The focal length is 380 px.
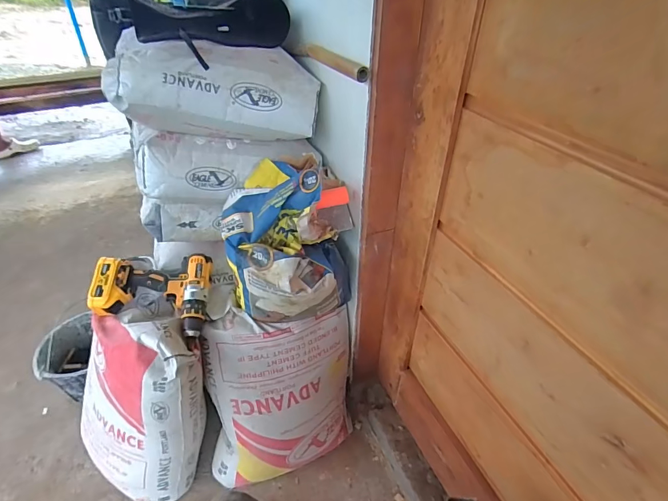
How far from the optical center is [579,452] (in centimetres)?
51.1

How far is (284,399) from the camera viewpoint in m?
0.876

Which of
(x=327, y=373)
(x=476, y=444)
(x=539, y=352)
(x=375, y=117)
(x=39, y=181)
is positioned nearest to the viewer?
(x=539, y=352)

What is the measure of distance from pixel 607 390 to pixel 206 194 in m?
0.709

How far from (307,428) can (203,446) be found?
310 millimetres

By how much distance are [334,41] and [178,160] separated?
0.355 m

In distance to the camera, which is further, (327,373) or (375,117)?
(327,373)

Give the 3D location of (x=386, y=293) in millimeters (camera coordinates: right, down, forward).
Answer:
(127, 102, 913)

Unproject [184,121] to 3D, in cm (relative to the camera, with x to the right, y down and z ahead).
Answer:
(-27.5, -23.7, 69.9)

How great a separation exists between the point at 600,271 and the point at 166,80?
2.256ft

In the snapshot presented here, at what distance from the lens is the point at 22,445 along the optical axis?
1.072 meters

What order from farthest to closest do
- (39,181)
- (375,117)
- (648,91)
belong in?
1. (39,181)
2. (375,117)
3. (648,91)

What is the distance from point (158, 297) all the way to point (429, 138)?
67.9 centimetres

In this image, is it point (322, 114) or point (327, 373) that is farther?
point (327, 373)

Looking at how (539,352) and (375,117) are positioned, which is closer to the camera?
(539,352)

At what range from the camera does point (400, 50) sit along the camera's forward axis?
580 mm

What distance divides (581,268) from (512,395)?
27.7cm

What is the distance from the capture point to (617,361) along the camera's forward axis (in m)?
0.430

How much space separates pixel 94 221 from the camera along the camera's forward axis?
1938 mm

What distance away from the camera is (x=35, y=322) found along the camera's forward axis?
1451 mm

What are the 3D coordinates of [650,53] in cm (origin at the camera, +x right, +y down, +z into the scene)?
(26.6, -16.6, 32.0)

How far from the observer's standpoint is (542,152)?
44.7cm

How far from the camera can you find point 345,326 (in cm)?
96.5
